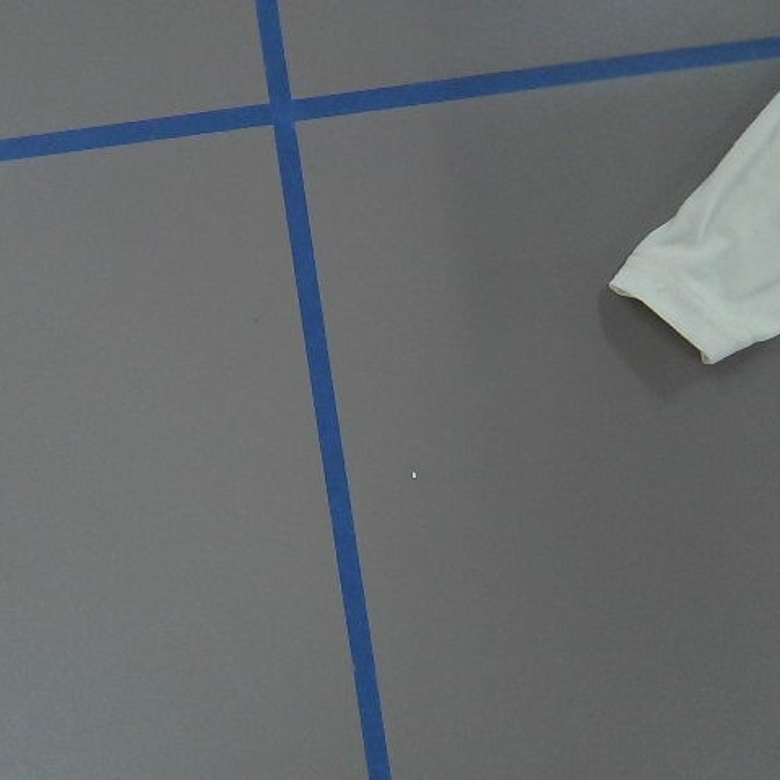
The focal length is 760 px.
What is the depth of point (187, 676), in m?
0.345
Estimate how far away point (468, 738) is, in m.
0.347
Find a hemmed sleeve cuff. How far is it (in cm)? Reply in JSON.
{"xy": [683, 309], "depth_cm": 33.9}
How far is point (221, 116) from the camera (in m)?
0.347
